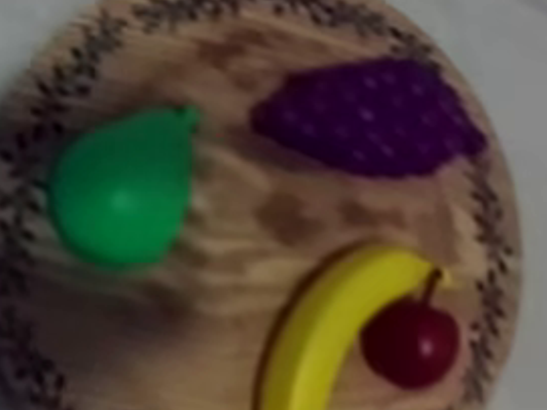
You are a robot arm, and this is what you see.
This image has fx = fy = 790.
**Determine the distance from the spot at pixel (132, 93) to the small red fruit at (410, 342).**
Roughly 18.5 cm.

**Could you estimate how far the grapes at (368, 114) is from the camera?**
Roughly 38.2 cm.

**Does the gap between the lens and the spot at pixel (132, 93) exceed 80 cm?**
No.

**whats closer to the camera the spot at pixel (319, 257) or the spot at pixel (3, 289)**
The spot at pixel (3, 289).

